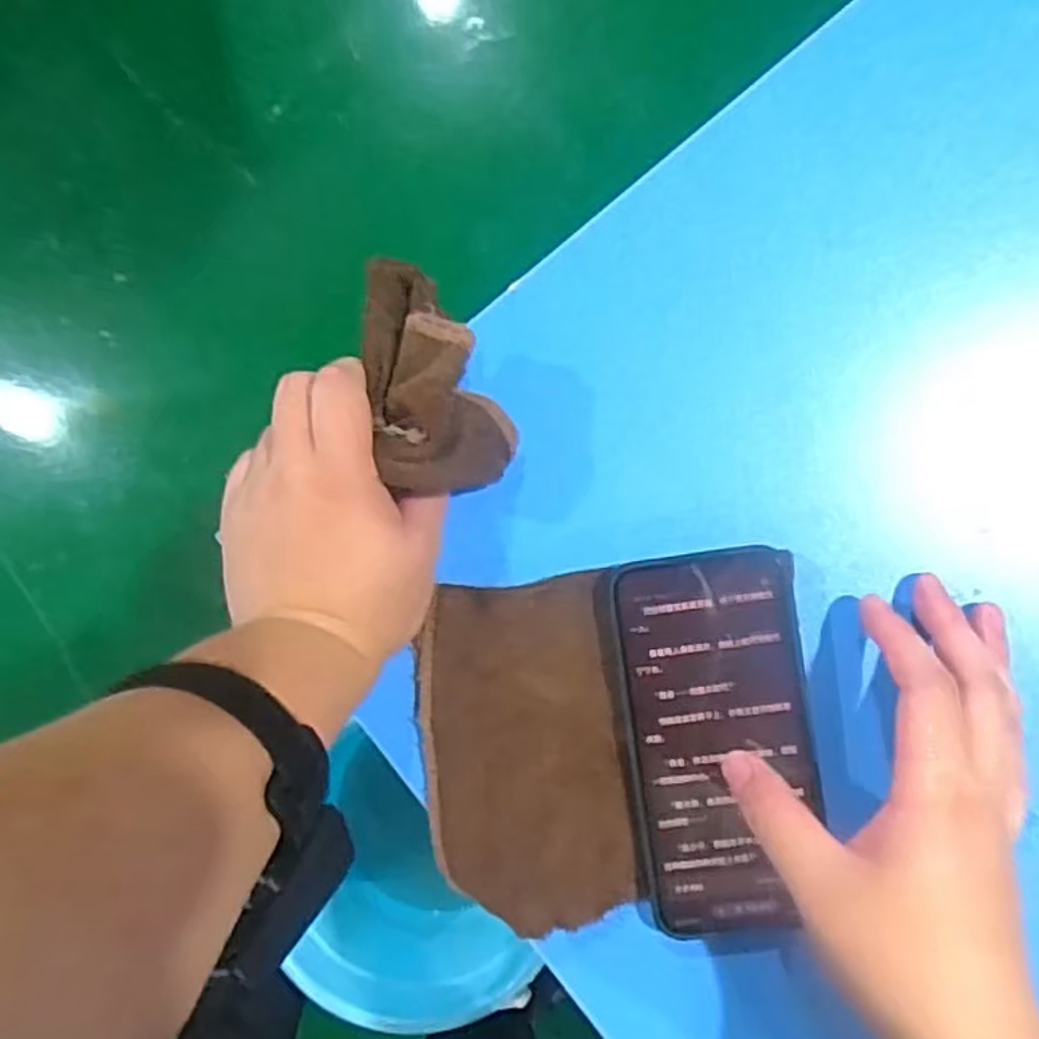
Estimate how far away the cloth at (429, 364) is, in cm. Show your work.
Endpoints: (408, 264), (438, 497)
Real span ~ 10.2 cm
Span in the image = sqrt((438 - 408)**2 + (497 - 264)**2) = 235 px
Focal length ~ 840 px
Distance = focal length * real span / span in the image = 840 * 10.2 / 235 = 36.5 cm
